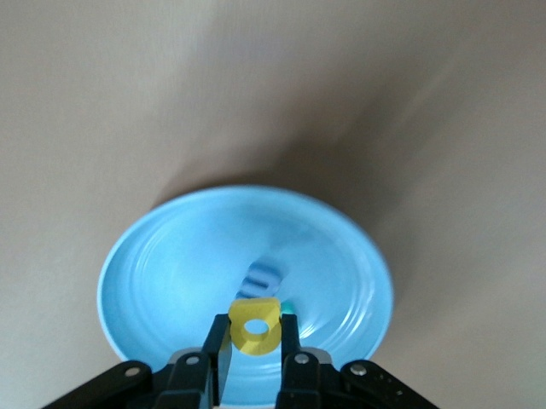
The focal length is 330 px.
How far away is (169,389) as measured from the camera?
95 mm

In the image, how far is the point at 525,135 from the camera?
197 mm

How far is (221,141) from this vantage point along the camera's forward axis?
0.635 ft

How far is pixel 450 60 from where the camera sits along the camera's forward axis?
0.178 m

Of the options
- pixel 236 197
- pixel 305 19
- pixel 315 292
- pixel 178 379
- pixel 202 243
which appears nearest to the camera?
pixel 178 379

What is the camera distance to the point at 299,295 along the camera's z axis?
0.241 metres

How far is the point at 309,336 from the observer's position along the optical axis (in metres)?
0.259

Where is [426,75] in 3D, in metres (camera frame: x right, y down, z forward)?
(0.083, -0.073, 0.181)

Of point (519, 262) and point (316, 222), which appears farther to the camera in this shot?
point (519, 262)

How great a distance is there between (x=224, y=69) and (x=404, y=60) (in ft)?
0.318

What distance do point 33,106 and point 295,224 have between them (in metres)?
0.164

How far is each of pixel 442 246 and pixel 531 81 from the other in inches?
4.41

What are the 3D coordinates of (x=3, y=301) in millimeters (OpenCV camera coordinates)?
(-200, 68, 241)

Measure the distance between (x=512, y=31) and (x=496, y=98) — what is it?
0.033 meters

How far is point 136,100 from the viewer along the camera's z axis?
0.597 feet

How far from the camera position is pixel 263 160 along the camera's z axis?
19.9cm
